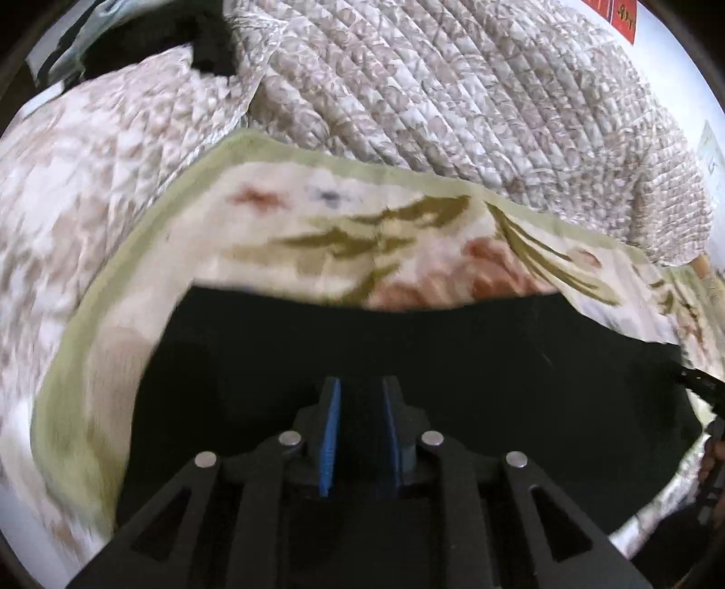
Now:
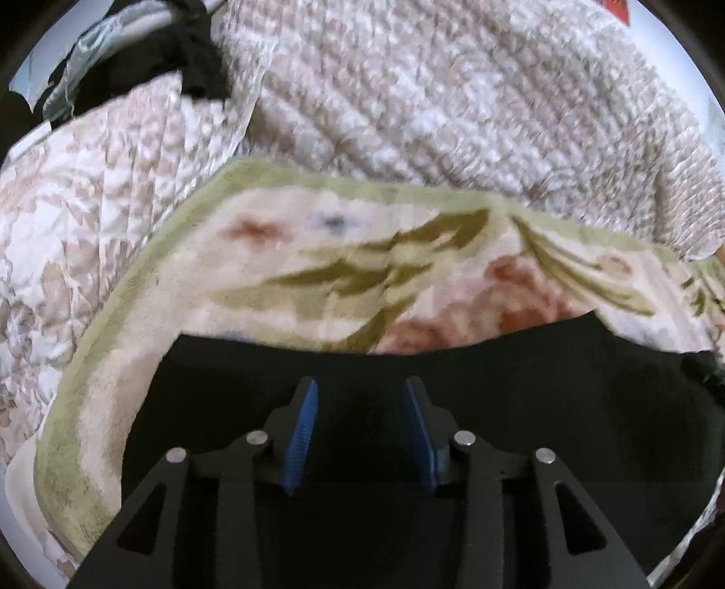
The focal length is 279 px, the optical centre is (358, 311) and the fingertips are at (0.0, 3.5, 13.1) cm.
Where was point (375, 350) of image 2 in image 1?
[366, 305]
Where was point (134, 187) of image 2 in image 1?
[145, 150]
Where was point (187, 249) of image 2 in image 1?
[195, 210]
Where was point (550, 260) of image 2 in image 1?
[522, 245]
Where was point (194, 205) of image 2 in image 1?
[199, 171]
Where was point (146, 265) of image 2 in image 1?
[154, 224]
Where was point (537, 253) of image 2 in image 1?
[510, 238]
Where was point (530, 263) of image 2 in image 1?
[504, 245]
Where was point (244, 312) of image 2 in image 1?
[251, 266]
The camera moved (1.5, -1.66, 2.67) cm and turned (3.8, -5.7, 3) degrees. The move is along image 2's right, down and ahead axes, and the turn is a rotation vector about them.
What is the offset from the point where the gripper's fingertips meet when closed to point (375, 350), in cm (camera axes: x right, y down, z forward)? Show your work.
Same point in image 1: (366, 305)
Lens distortion: small
With the camera's turn undone = (366, 305) rotated by (-3.8, 5.7, -3) degrees = (394, 322)
Shift in y = 322 − 350 = -28 px
Pixels from centre = 322 − 311 = 11 px
Depth = (focal length × move down − pixels from centre × move ahead) / shift = (279 × (-1.66) − 11 × 2.67) / (-28) = (-463.14 − 29.37) / (-28) = -492.51 / (-28) = 17.6 cm
Right of the camera = (x − centre x) × depth / focal length = (375 − 358) × 17.6 / 279 = 1.1 cm
Down from the camera = (y − centre y) × depth / focal length = (350 − 311) × 17.6 / 279 = 2.5 cm
Offset = (right, down, depth) − fingertips = (1.1, 2.5, 17.6) − (0.0, 3.5, 13.1) = (1.1, -1.0, 4.5) cm
Between the fingers? no
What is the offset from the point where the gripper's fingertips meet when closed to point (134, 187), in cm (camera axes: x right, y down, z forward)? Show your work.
Same point in image 1: (145, 150)
Lens distortion: significant, but it mostly cancels in the depth
With the camera's turn undone = (145, 150) rotated by (-3.8, 5.7, -3) degrees = (185, 193)
Shift in x = 185 − 134 = 51 px
Pixels from centre = 185 − 358 = -173 px
Depth = (focal length × move right − pixels from centre × move ahead) / shift = (279 × 1.5 − (-173) × 2.67) / 51 = (418.5 − (-461.91)) / 51 = 880.41 / 51 = 17.3 cm
Right of the camera ≈ -20.4 cm
Down from the camera ≈ -11.3 cm
Offset = (right, down, depth) − fingertips = (-20.4, -11.3, 17.3) − (0.0, 3.5, 13.1) = (-20.4, -14.8, 4.2) cm
Between the fingers? no
